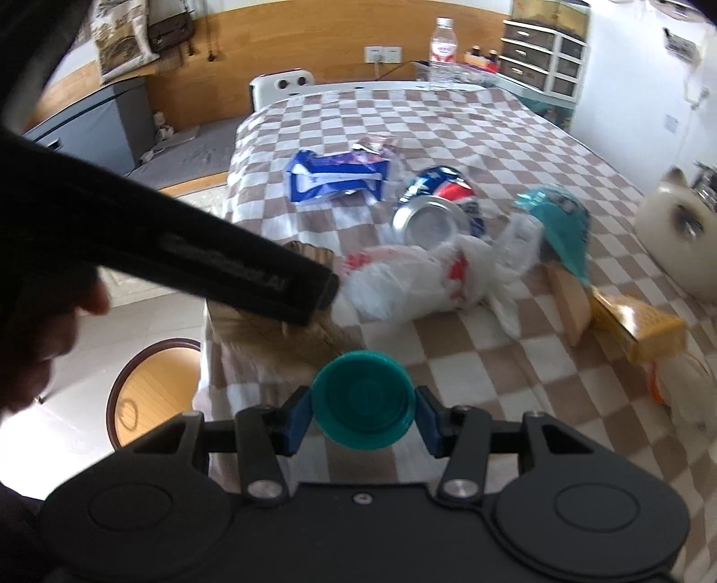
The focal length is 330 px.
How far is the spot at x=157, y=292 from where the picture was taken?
124 cm
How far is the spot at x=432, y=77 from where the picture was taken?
66 cm
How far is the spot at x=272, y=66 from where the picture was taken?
113 cm
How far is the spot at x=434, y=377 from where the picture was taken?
21 cm
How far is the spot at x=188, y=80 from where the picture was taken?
105 cm
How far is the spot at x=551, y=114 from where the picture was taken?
102 cm
